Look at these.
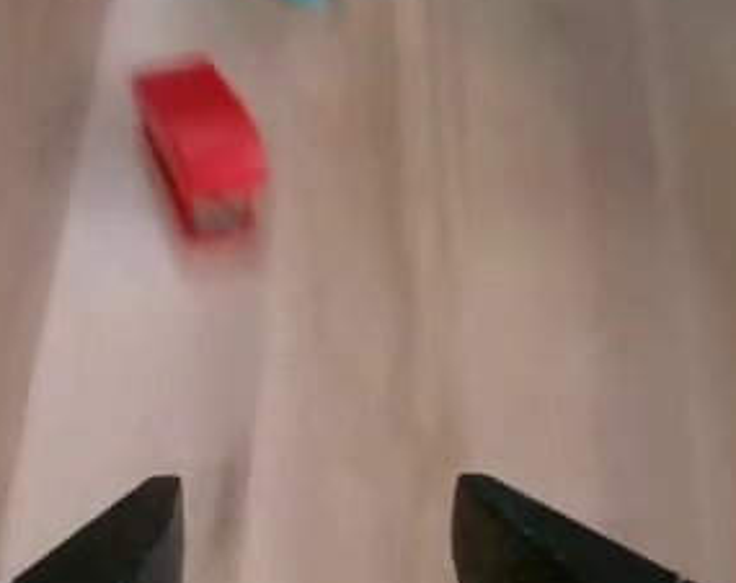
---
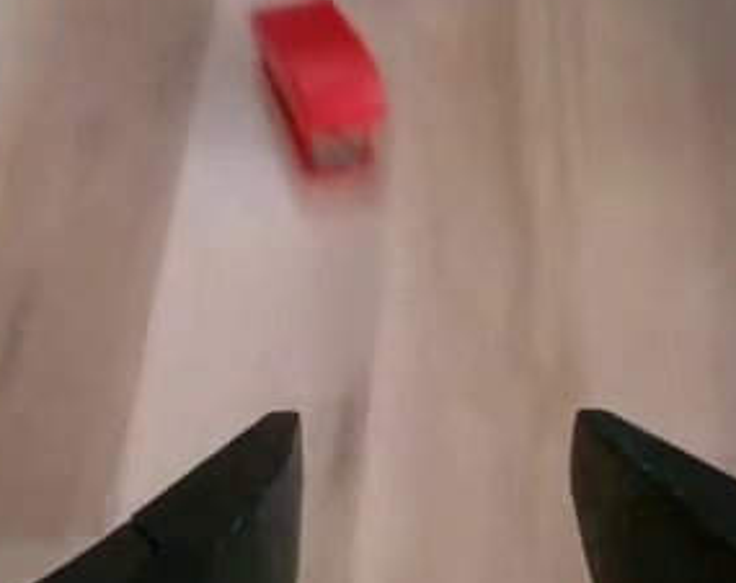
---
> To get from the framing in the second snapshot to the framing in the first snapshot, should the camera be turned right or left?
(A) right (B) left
A
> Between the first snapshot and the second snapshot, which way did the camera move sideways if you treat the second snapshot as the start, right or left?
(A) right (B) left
A
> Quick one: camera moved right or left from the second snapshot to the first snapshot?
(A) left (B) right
B
